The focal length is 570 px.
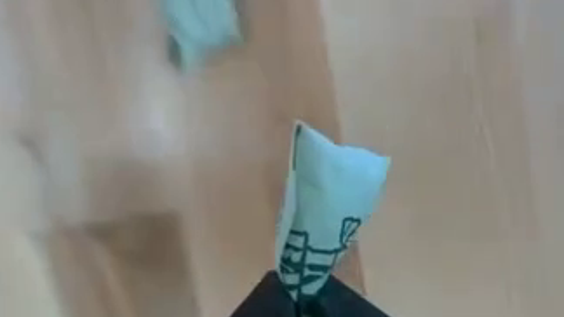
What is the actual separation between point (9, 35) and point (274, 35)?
0.222 feet

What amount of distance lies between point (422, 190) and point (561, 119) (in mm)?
37

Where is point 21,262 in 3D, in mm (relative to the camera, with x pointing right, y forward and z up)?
(-70, 147, -28)

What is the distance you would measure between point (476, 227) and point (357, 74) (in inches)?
1.89

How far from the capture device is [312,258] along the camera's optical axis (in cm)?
9.7

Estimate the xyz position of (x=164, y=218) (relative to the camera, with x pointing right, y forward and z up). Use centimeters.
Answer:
(-3.1, 14.4, -1.6)

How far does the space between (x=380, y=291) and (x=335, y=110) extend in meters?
0.048

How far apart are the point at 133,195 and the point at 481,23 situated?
0.095 metres

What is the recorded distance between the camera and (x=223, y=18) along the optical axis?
13.1 cm

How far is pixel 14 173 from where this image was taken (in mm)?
145

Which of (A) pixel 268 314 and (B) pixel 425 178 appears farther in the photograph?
(B) pixel 425 178

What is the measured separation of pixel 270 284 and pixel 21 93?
0.293ft

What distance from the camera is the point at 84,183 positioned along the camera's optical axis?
144 millimetres

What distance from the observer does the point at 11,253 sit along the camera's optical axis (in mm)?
146

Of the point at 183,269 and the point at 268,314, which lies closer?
the point at 268,314

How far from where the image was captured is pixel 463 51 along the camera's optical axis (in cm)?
13.9

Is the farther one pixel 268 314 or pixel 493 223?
pixel 493 223

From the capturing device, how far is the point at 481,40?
0.139 m

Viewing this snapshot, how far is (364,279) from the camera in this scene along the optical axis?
14.4cm

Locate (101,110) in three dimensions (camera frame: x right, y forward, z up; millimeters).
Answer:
(-46, 143, 12)

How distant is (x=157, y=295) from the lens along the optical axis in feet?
0.479
